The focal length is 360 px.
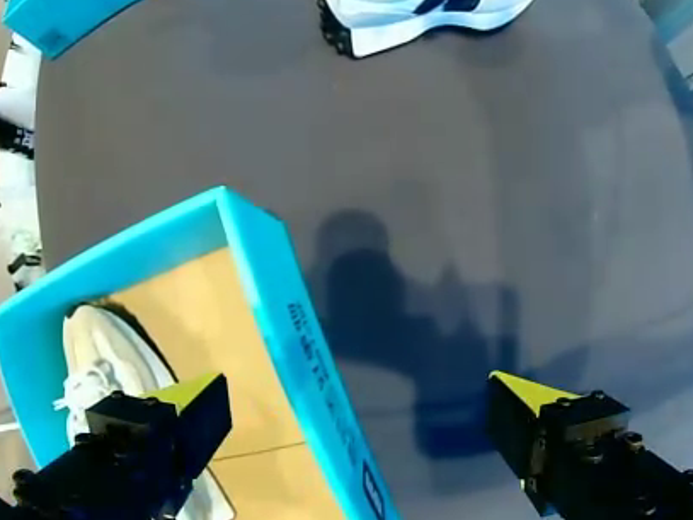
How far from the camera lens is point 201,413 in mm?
95

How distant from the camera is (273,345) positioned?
0.199m

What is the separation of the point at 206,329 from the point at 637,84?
61.6 cm

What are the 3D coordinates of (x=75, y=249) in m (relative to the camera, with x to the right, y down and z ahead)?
(-0.337, -0.008, 0.355)

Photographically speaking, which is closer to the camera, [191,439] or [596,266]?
[191,439]

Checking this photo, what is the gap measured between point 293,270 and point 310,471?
0.699ft

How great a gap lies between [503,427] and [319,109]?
33.0 cm

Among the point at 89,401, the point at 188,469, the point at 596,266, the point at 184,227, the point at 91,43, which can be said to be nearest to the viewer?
the point at 188,469

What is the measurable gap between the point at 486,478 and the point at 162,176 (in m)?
0.485

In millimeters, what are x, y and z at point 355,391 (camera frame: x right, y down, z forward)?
(8, 127, 334)

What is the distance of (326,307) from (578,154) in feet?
1.051

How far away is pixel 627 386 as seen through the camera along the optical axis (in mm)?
317

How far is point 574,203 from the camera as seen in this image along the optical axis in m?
0.328

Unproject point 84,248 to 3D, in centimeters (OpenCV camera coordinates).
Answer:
(-32.0, -1.0, 35.5)

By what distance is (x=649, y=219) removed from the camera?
0.321 m

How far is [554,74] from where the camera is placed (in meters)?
0.333

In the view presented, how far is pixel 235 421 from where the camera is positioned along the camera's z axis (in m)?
0.335

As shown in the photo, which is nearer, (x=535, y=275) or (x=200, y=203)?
(x=200, y=203)

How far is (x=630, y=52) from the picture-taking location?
1.069ft

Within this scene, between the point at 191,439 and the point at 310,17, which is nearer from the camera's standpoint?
the point at 191,439

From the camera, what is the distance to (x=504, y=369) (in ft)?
1.073

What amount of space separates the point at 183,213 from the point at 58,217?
0.320m

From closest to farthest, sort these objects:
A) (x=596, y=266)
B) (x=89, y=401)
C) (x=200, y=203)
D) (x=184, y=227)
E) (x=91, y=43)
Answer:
(x=200, y=203) < (x=184, y=227) < (x=89, y=401) < (x=596, y=266) < (x=91, y=43)
